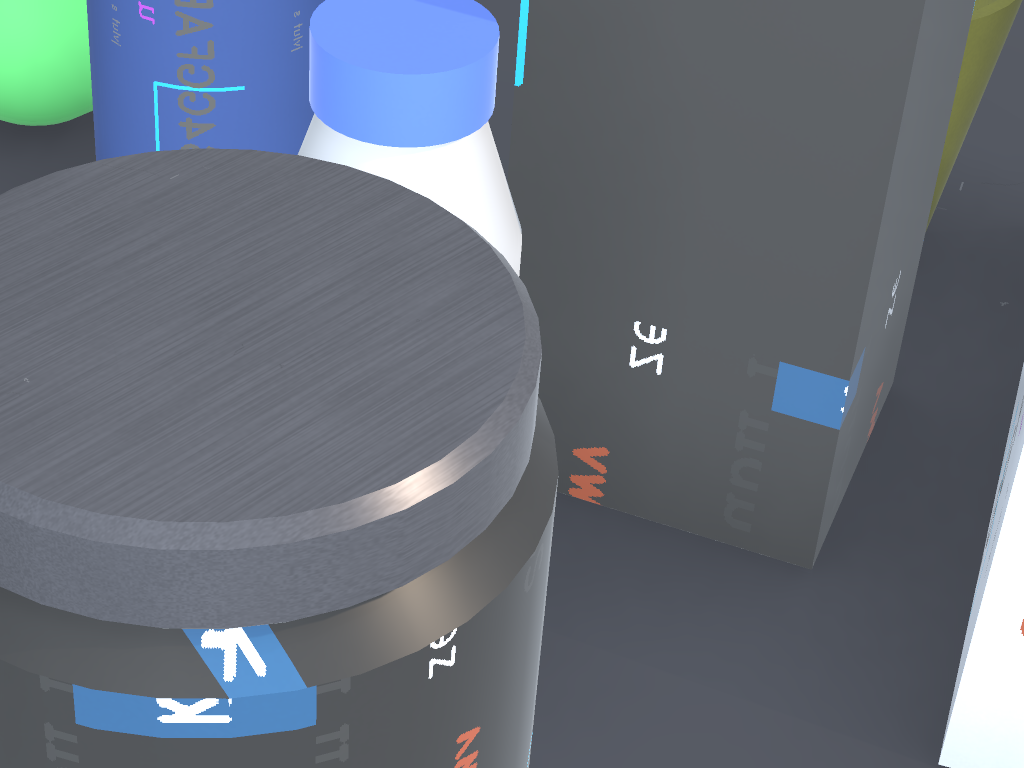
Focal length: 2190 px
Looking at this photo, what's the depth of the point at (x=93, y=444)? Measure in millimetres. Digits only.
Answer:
230
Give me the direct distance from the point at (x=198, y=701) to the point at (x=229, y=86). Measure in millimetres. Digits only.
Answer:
246
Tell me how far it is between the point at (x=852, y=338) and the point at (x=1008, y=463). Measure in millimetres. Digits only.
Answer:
42
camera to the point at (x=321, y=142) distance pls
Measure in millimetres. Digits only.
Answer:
350
